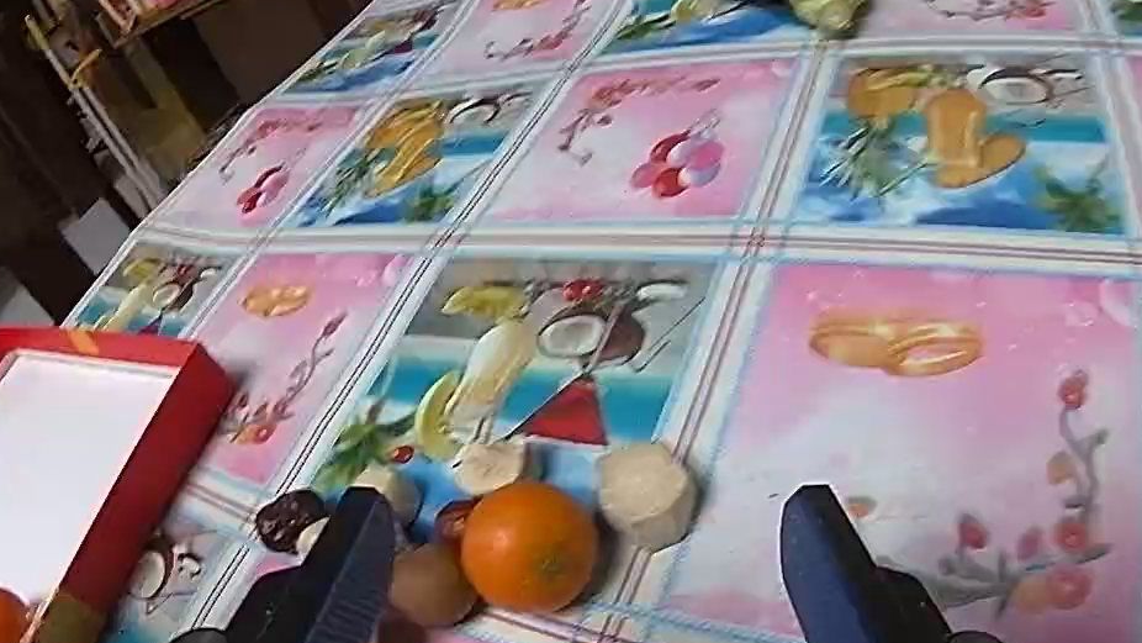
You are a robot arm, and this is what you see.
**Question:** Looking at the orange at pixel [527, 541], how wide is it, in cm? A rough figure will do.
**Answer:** Approximately 4 cm.

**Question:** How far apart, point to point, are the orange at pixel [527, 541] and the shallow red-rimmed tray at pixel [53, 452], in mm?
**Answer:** Approximately 307 mm.

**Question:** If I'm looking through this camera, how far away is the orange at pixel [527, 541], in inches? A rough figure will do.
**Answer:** Approximately 7 in.

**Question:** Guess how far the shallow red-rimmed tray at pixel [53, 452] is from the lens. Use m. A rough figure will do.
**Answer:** Approximately 0.33 m.

